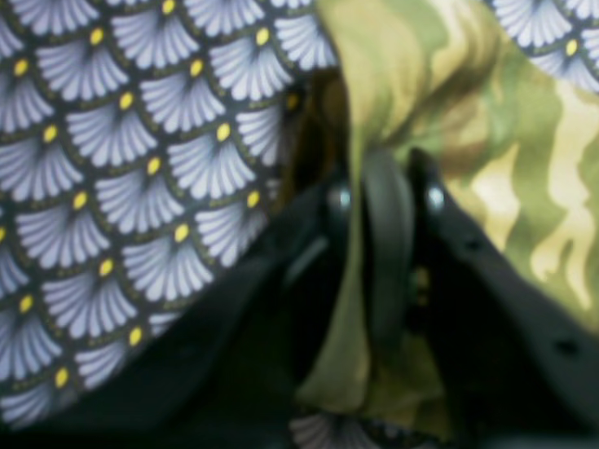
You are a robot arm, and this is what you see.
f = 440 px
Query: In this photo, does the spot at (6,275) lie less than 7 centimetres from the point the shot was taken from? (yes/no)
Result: no
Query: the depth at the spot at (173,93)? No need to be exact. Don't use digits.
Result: seventeen centimetres
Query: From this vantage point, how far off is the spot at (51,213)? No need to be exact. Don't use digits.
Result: seventeen centimetres
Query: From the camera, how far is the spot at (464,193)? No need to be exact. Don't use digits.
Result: fourteen centimetres
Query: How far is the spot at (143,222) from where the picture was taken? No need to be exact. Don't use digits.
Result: seventeen centimetres
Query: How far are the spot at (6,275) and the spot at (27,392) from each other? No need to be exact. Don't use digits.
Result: four centimetres
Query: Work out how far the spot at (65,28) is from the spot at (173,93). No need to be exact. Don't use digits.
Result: five centimetres
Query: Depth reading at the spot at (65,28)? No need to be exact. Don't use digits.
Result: eighteen centimetres
